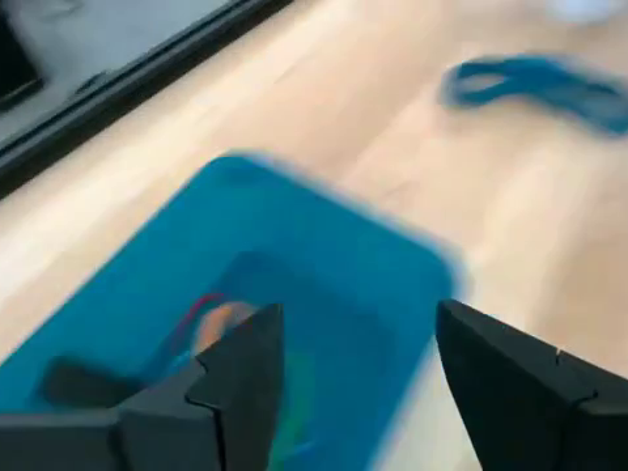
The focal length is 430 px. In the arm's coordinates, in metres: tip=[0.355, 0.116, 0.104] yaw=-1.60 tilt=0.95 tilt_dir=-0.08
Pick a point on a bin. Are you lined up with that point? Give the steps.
Bin: pixel (288, 262)
Spot straight below the gripper: (326, 410)
Gap right in the picture ≈ -0.021 m
Gap up in the picture ≈ 0.079 m
Picture right, in the arm's axes = (cos(yaw), sin(yaw)) = (cos(-1.60), sin(-1.60)) = (-0.029, -1.000)
Picture up, in the arm's axes = (-sin(yaw), cos(yaw)) = (1.000, -0.029)
Move = gap right × picture right + gap up × picture up = -0.021 × (-0.029, -1.000) + 0.079 × (1.000, -0.029) = (0.080, 0.019) m
Goal = tip + move = (0.355, 0.116) + (0.080, 0.019) = (0.435, 0.135) m
Distance to move = √(0.080² + 0.019²) = 0.082 m
Lined up (within 0.02 m)? 0.082 ≥ 0.02, so no
